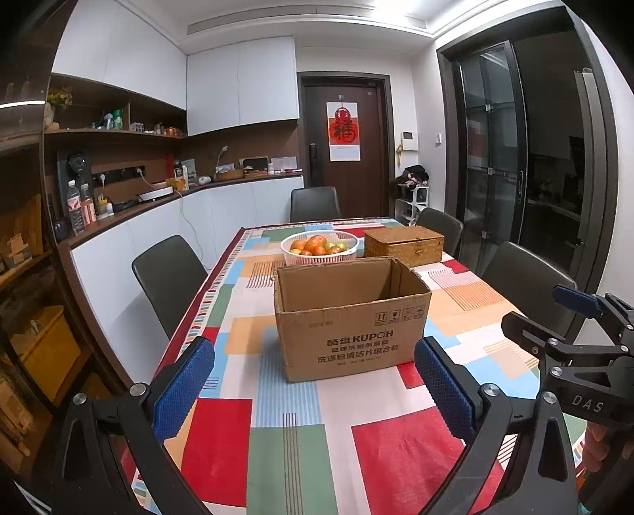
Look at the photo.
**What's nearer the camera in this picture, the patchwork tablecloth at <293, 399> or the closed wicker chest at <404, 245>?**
the patchwork tablecloth

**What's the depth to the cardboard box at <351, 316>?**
32.5 centimetres

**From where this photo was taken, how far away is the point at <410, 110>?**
205.0 centimetres

